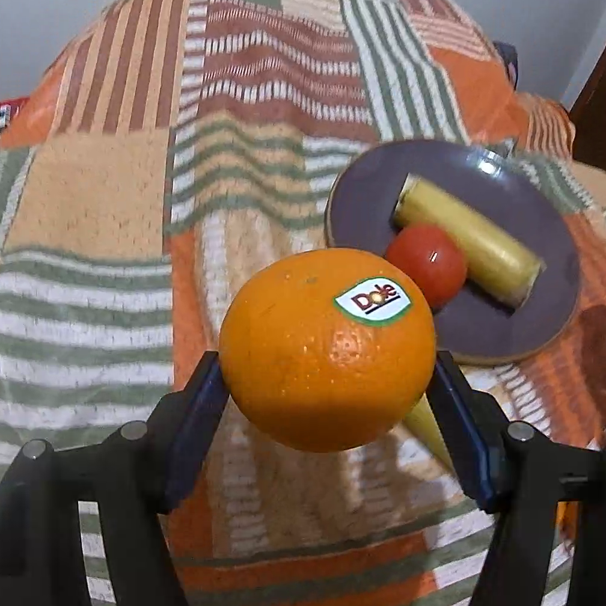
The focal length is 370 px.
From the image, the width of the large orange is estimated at 0.059 metres.
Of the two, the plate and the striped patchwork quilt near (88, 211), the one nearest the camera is the striped patchwork quilt.
